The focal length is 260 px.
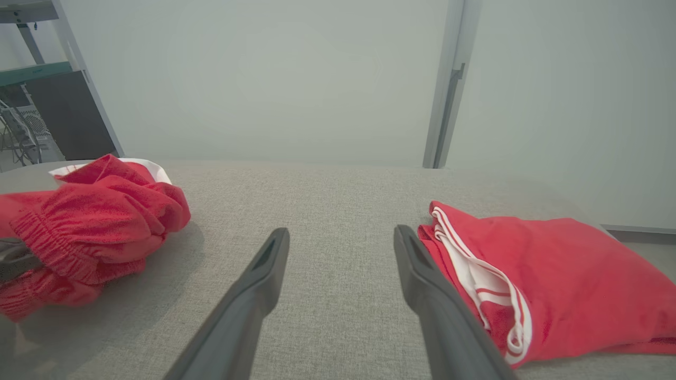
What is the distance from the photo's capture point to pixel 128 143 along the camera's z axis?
2.542 ft

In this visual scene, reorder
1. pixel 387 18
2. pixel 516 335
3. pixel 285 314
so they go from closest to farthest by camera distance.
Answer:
pixel 516 335, pixel 285 314, pixel 387 18

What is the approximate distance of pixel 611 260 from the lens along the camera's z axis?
0.197 m

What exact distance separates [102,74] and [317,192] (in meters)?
0.732

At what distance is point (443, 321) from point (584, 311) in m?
0.182

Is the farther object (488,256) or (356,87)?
(356,87)

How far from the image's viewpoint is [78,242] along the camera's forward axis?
0.169 meters

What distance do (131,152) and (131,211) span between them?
30.79 inches

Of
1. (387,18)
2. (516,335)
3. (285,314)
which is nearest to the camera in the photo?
(516,335)

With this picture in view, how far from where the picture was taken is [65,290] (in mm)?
171

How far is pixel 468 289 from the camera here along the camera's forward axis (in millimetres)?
199

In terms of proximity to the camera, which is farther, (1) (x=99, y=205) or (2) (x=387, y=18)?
(2) (x=387, y=18)

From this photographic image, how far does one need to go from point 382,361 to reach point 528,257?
0.139 metres

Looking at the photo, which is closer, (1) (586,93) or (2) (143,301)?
(2) (143,301)

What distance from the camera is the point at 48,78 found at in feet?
3.061

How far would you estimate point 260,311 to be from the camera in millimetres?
77

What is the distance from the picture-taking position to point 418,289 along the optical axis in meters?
0.078

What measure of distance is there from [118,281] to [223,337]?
0.238 meters

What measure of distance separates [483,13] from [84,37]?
0.947 metres

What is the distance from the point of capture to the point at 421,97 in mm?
662

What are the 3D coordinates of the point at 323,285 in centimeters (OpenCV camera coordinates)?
(-1.1, 8.1, 22.1)

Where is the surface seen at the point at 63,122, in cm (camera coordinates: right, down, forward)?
(-110.8, -27.2, 101.3)

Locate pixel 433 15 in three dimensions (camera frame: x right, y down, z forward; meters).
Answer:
(0.216, -0.390, 0.573)
